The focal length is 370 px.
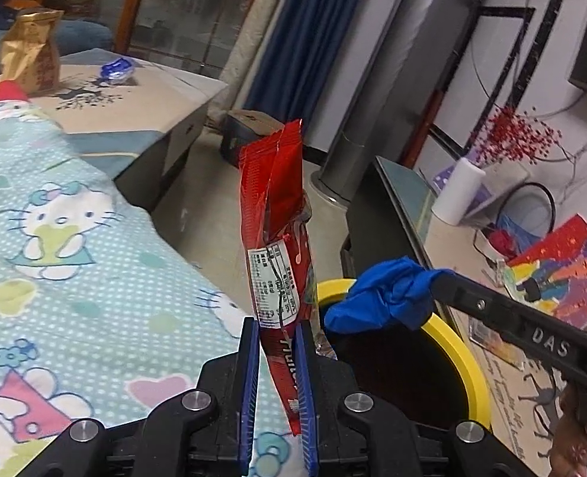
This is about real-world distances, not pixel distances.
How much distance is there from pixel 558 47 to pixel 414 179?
78.0 centimetres

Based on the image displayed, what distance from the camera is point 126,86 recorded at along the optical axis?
1.03 metres

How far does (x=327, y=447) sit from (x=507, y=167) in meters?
1.26

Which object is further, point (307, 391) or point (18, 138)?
point (18, 138)

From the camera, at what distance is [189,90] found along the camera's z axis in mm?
1216

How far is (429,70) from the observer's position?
1589mm

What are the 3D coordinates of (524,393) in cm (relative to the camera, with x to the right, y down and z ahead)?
(42.3, 27.7, 51.9)

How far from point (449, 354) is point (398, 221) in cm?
58.4

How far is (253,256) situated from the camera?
0.11 m

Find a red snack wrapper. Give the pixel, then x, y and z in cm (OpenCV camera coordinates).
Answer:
[277,231], at (-0.5, -0.2, 10.9)

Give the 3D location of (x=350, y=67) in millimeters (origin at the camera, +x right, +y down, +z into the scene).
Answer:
(340, -984, 1926)

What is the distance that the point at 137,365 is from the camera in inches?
7.66

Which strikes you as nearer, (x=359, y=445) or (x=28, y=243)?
(x=359, y=445)

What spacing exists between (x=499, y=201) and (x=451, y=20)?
3.343ft

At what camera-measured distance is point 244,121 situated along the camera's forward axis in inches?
67.89

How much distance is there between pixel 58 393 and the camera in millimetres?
157

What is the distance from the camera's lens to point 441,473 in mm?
62

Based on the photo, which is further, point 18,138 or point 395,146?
point 395,146
